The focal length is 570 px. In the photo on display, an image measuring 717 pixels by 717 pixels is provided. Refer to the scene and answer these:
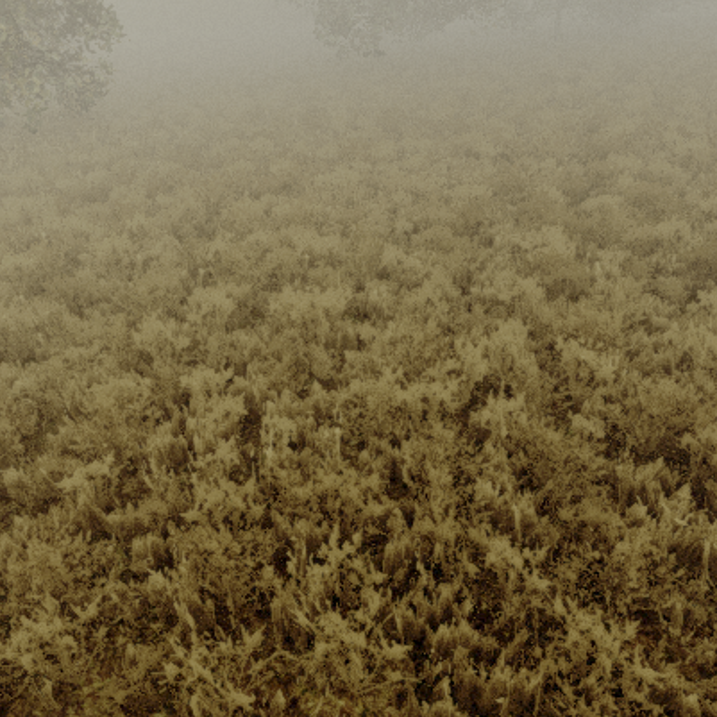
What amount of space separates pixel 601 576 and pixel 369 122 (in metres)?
14.5

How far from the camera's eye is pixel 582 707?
2748 millimetres

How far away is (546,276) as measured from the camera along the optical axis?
22.8 feet

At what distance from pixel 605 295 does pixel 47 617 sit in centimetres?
599

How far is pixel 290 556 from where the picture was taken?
3.80m

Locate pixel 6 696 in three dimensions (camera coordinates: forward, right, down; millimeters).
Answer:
(3180, -2042, 1950)

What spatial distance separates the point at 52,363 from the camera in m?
5.43

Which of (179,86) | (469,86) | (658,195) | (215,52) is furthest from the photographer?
(215,52)

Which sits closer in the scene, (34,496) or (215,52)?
(34,496)

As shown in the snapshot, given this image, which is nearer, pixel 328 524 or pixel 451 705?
pixel 451 705

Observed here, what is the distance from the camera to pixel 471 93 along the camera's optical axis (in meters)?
20.5

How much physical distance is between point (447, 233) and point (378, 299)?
181cm

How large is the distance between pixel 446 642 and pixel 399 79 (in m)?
24.9

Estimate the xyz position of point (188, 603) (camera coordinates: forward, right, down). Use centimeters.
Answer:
(353, -107, 153)

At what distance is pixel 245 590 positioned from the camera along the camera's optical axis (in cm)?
360

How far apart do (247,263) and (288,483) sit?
13.2 ft

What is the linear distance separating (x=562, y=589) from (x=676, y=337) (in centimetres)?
361

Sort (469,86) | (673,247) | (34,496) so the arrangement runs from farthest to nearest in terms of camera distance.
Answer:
(469,86) → (673,247) → (34,496)

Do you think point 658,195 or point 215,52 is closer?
point 658,195

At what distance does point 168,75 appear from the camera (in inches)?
1270

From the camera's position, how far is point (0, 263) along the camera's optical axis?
8.22 meters
